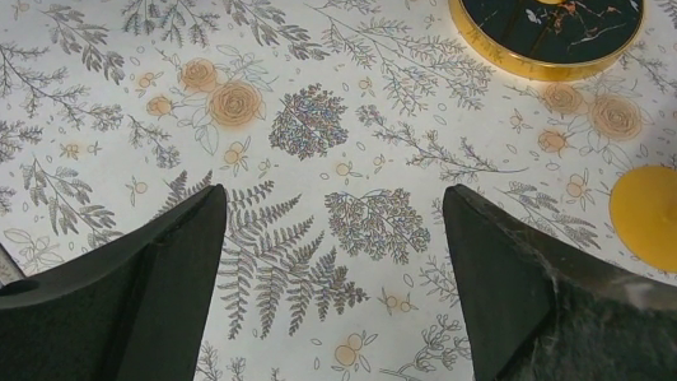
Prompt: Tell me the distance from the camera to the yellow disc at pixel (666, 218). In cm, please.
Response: The yellow disc at pixel (666, 218) sits about 33.8 cm away.

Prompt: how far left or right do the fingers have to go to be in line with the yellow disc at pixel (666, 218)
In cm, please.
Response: Approximately 22.5 cm right.

